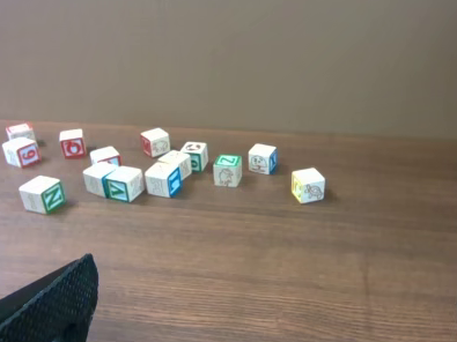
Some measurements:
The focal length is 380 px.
The small pale cube located at x=309, y=181, relative to the gripper: left side or right side? Reply in plain English.
=> Right, judging by the image.
The pale wooden cube located at x=42, y=192, relative to the gripper: left side or right side? Reply in plain English.
=> Left, judging by the image.
Along the approach axis only, how far from the fingertips to the pale wooden cube located at x=42, y=192 in centimetres? Reply in plain English.
=> 27.4 cm or so.
What is the depth value of the small pale cube located at x=309, y=181 in centimetres? Reply in plain English.
=> About 44.1 cm from the camera.
